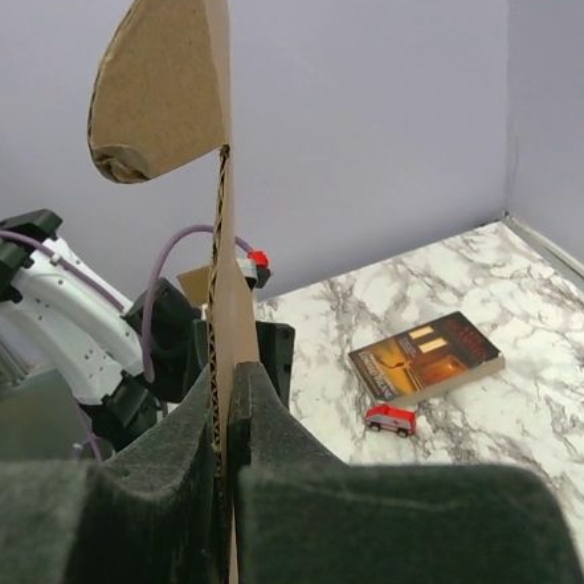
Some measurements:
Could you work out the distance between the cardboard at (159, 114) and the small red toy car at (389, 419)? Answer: Just about 65.6 centimetres.
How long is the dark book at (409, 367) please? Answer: About 19.7 centimetres.
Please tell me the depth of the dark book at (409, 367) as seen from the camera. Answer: I'd estimate 78.6 centimetres.
